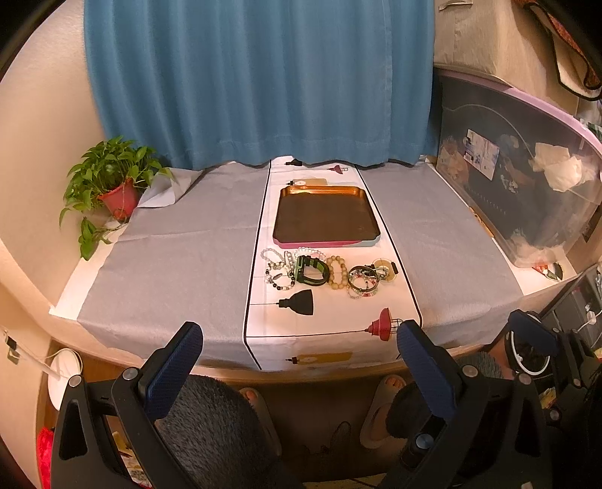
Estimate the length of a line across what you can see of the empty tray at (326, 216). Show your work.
Real size: about 26.6 cm
Opposite edges: (276, 215), (374, 215)
Size in the image = 374 - 276 = 98 px
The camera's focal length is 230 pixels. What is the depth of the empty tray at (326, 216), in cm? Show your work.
Depth = focal length * real size / size in the image = 230 * 26.6 / 98 = 62.4 cm
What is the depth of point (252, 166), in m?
0.852
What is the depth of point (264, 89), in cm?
63.3
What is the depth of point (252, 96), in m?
0.624
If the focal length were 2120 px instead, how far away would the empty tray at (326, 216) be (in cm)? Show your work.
Depth = focal length * real size / size in the image = 2120 * 26.6 / 98 = 575.4 cm
